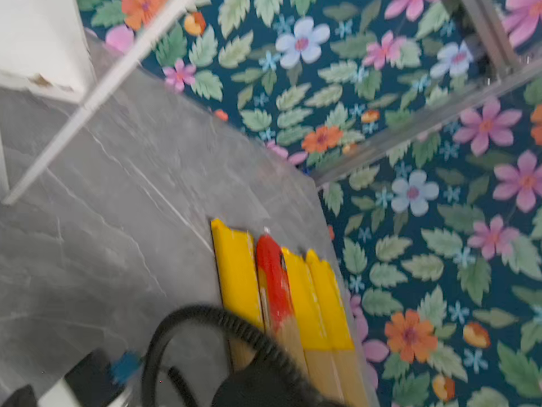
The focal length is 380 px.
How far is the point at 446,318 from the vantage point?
0.802m

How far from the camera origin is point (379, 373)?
839 millimetres

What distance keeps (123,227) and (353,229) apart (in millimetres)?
636

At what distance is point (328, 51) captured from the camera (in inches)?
27.59

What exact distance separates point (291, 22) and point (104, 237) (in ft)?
1.461

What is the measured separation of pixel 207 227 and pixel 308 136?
41.2 centimetres

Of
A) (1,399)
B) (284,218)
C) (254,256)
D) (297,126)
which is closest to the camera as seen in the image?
(1,399)

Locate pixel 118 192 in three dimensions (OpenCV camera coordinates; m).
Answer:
(-0.185, -0.012, 0.427)

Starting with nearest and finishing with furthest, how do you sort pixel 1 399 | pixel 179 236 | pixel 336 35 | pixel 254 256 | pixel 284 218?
pixel 1 399, pixel 179 236, pixel 254 256, pixel 336 35, pixel 284 218

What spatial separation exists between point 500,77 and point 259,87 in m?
0.436

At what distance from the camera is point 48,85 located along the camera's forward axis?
0.663 ft

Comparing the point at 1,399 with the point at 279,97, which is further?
the point at 279,97

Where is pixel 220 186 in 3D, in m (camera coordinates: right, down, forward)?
(-0.088, -0.025, 0.615)

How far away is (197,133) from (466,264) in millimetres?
541

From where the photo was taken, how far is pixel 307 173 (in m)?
1.002

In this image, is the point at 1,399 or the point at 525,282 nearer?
the point at 1,399

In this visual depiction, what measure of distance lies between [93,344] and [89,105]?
216 mm

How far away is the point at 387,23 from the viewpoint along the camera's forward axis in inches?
26.90

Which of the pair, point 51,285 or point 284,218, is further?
point 284,218

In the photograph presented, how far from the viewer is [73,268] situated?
0.339 meters

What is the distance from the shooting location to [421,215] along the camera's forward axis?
87.0 cm

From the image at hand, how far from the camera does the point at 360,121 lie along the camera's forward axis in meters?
0.881

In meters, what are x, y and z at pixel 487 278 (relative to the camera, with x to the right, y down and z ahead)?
(0.355, 0.120, 0.783)
